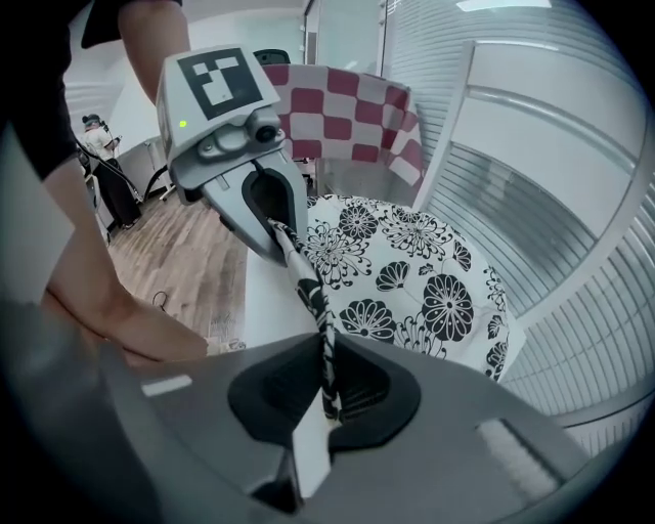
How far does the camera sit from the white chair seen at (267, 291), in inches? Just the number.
7.1

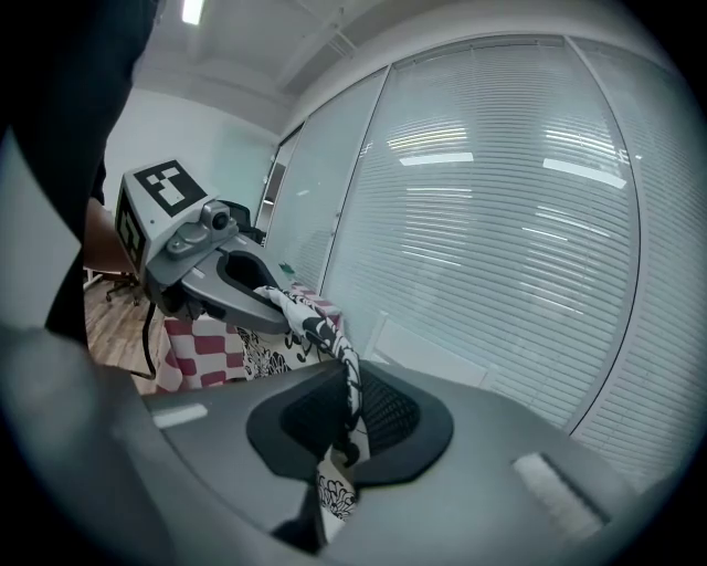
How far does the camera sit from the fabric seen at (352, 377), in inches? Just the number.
3.7

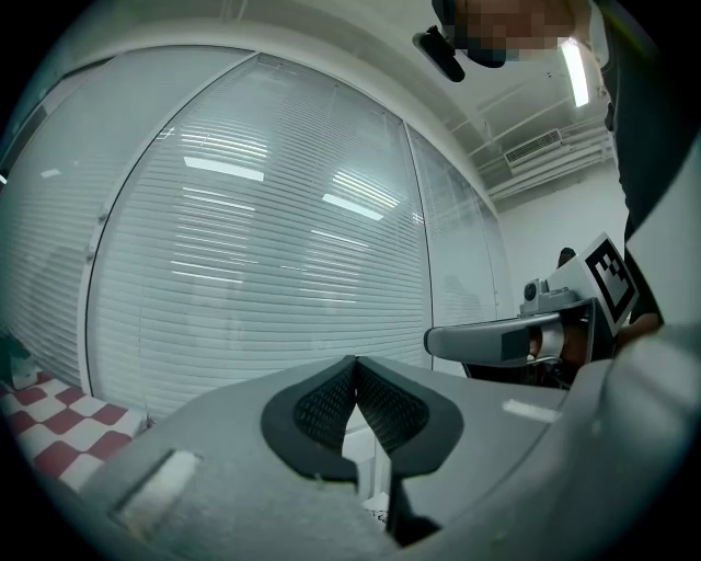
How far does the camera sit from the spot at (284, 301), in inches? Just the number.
15.0

